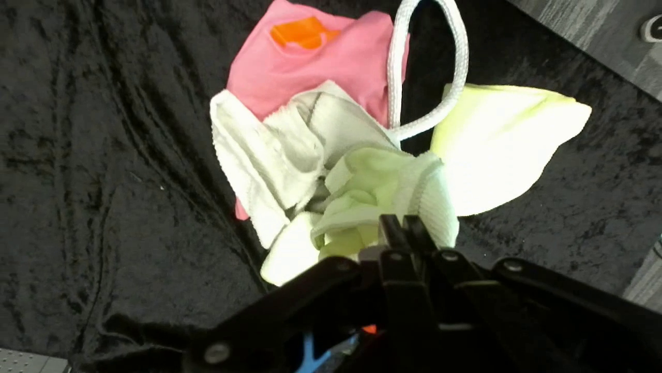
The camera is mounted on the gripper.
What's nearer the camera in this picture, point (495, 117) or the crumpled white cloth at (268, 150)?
the crumpled white cloth at (268, 150)

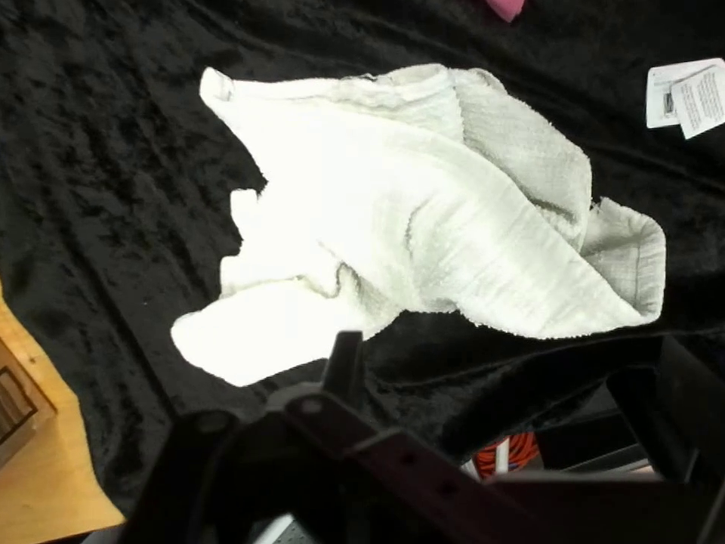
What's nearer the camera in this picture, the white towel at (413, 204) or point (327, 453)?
point (327, 453)

